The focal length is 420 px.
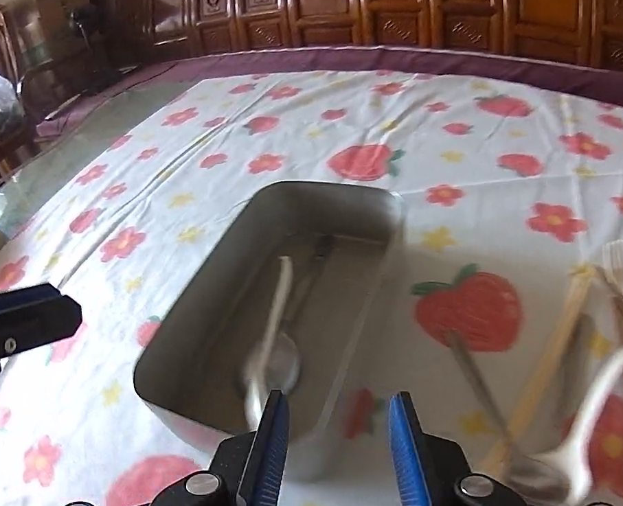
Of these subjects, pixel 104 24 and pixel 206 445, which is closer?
pixel 206 445

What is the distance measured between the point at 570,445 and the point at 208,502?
0.205 metres

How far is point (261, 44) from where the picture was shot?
140.9cm

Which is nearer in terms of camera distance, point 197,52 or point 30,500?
point 30,500

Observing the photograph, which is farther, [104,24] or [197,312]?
[104,24]

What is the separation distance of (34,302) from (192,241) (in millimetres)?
250

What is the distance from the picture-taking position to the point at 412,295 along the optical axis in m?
0.301

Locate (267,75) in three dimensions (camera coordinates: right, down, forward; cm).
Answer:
(-8.6, -33.8, 75.4)

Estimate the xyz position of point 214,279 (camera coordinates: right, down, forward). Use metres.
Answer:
(-0.069, 0.018, 0.295)

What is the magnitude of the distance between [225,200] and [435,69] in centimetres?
79.4

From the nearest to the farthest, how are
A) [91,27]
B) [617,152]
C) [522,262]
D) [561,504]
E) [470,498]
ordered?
[470,498]
[561,504]
[522,262]
[617,152]
[91,27]

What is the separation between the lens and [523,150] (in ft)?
1.408

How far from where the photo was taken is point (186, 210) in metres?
0.441

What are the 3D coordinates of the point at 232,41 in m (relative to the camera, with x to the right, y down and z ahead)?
(-0.307, -0.810, 1.454)

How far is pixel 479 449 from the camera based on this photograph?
0.206 meters

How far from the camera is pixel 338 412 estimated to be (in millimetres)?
205

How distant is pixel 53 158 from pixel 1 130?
43.85 inches

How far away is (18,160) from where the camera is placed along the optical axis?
1482 mm

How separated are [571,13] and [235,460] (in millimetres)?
1334

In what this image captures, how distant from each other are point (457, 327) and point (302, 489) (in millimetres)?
147

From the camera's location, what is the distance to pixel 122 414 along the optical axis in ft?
0.866

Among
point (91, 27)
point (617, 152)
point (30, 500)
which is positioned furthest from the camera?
point (91, 27)

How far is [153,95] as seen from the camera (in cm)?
83.0
